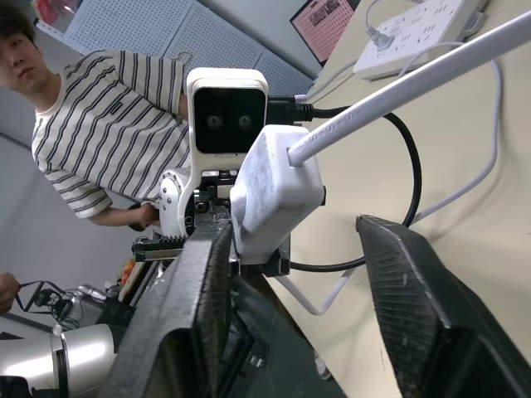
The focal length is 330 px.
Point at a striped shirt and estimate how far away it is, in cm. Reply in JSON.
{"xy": [109, 124], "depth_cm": 99.8}
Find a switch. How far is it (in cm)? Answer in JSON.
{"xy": [273, 186], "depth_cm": 8.2}
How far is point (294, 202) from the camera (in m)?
0.085
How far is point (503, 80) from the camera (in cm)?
29.2
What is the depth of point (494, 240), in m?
0.233
